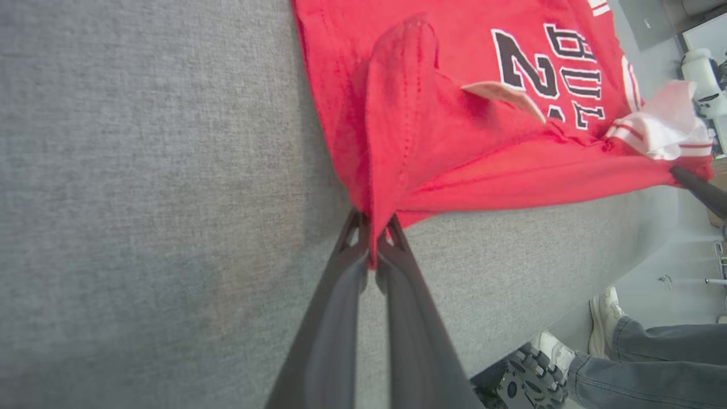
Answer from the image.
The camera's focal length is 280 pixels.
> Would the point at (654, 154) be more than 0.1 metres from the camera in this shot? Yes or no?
Yes
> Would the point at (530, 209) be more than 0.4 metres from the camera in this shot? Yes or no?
No
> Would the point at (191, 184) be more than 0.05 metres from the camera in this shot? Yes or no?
Yes
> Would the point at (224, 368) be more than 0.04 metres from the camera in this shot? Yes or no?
Yes
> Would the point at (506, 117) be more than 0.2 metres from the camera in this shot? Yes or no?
No
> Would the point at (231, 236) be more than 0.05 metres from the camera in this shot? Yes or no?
Yes
